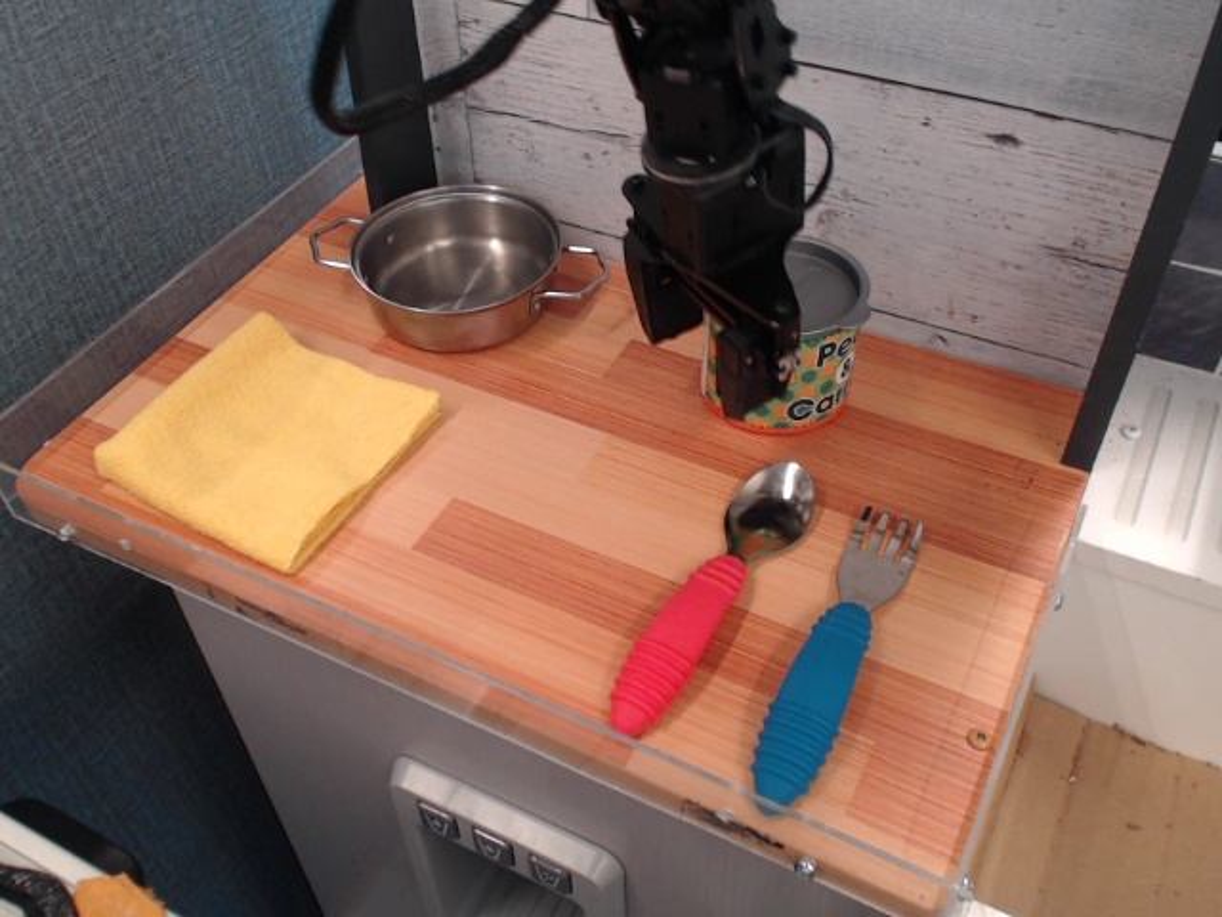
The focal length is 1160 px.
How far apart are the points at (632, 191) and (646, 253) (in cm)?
2.4
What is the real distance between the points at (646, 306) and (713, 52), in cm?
12.8
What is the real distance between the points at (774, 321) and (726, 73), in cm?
8.3
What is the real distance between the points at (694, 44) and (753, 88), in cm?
2.4
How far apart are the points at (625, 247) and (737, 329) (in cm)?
6.8
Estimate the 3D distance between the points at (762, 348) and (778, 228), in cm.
4.4
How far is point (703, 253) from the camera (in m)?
0.405
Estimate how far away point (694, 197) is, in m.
0.387
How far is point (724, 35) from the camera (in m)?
0.365
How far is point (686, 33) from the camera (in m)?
0.368
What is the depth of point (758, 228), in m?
0.412
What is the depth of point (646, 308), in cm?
47.0
